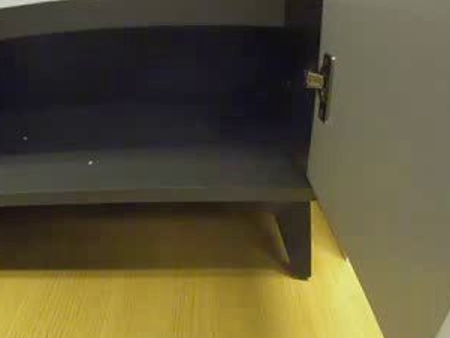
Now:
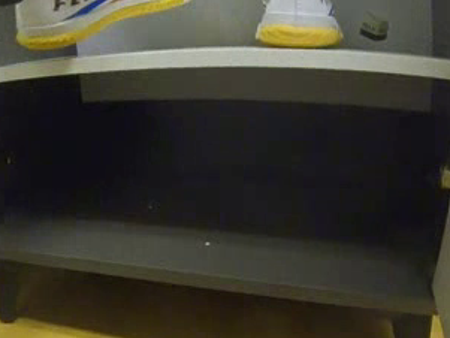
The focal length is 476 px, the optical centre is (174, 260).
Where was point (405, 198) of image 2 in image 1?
[273, 98]
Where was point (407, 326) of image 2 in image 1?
[288, 214]
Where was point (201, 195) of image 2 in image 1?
[70, 124]
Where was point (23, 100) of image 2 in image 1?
out of view
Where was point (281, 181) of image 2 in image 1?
[145, 104]
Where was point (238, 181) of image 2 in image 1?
[103, 108]
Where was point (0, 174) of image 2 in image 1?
out of view
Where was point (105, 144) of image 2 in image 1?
out of view
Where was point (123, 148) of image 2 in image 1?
out of view
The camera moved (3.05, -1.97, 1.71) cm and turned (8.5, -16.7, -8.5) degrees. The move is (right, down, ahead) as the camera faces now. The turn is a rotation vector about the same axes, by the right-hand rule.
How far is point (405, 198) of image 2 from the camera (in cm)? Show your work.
In image 1: (273, 98)
Lens distortion: too large to triangulate
Estimated depth ≈ 53.4 cm
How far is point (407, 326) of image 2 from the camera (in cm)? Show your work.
In image 1: (288, 214)
Lens distortion: too large to triangulate
Estimated depth ≈ 38.1 cm
